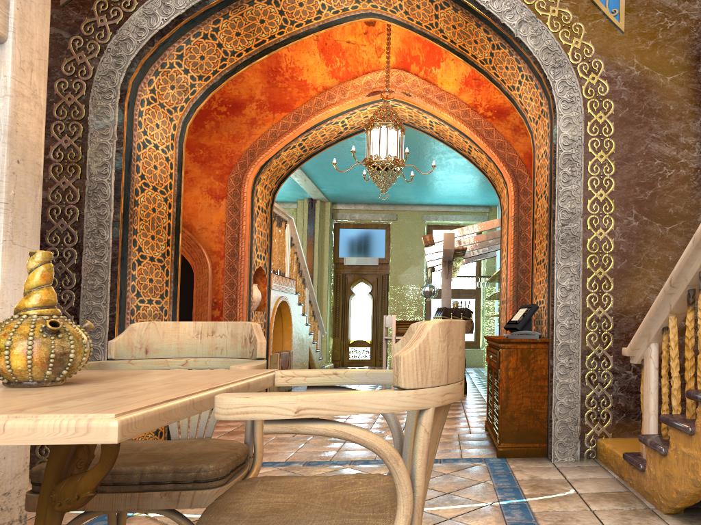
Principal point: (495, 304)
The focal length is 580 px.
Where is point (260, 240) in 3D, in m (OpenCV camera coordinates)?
(-3.37, -0.92, 8.48)

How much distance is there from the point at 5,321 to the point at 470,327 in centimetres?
810

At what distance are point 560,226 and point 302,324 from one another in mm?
7611

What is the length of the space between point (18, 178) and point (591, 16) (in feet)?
14.4

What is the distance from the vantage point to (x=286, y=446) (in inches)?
219

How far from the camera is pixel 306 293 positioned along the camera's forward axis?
471 inches

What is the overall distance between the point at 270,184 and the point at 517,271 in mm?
3939

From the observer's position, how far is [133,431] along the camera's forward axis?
1035 millimetres

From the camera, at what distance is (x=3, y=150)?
8.86 feet

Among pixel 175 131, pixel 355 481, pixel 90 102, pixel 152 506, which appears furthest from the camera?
pixel 175 131

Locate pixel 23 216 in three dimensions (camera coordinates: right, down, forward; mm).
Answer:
(-2265, -425, 2816)

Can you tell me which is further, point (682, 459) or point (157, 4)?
point (157, 4)

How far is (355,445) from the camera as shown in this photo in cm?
559

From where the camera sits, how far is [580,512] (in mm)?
3595

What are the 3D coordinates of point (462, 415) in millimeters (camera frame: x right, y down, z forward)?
(-339, 1421, 7404)

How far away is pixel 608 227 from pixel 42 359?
436 cm

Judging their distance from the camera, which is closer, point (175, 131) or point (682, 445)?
point (682, 445)

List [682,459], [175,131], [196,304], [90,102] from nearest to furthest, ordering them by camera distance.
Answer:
[682,459]
[90,102]
[175,131]
[196,304]

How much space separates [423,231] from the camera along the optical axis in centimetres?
1595

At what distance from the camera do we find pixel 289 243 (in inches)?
412

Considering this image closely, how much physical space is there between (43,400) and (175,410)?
25 centimetres

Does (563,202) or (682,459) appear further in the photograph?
(563,202)

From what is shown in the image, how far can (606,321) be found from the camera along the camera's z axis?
16.7 feet
